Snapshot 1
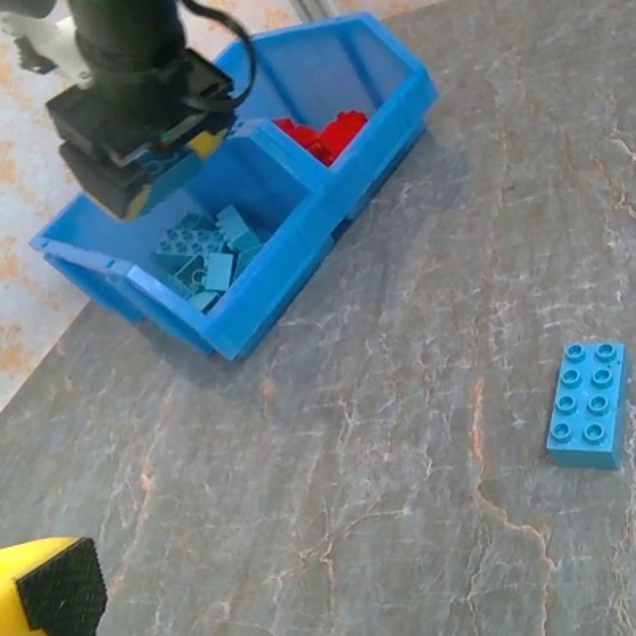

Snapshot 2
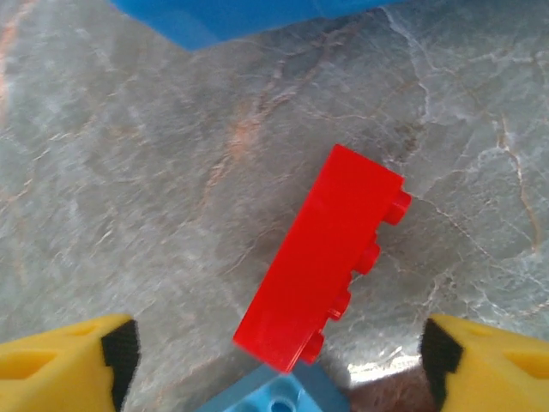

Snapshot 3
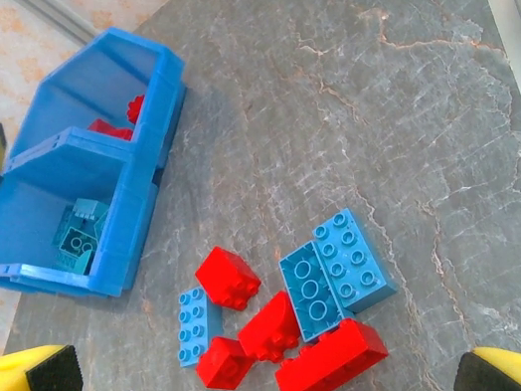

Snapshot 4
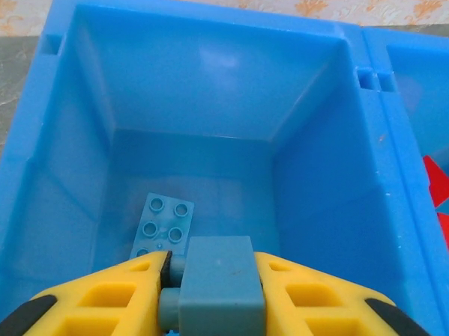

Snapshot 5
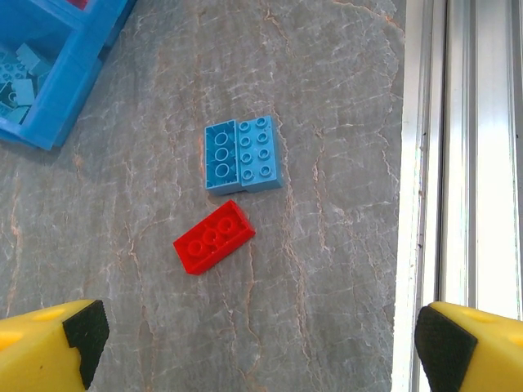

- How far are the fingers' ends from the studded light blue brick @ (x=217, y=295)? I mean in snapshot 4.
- about 27 mm
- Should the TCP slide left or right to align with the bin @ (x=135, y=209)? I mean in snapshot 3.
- left
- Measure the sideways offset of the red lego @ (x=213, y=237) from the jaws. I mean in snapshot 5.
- 41 mm left
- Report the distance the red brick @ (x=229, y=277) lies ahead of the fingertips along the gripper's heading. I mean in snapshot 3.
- about 184 mm
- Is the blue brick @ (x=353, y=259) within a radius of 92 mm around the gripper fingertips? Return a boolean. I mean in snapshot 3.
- false
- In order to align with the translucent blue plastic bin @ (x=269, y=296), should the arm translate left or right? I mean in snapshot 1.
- left
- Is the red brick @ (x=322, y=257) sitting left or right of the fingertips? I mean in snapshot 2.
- right
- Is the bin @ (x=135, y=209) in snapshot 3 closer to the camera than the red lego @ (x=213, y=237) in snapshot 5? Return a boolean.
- false
